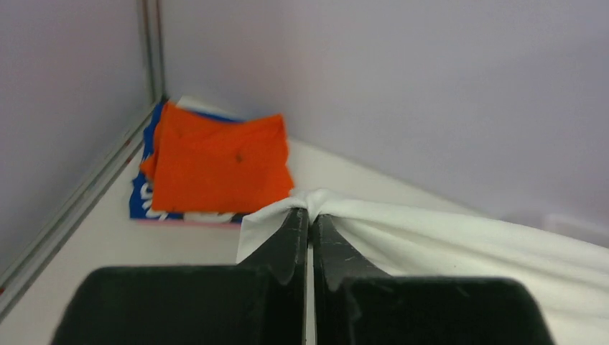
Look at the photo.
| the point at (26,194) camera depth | 43.7 centimetres. |
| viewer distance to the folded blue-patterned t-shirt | 48.7 centimetres. |
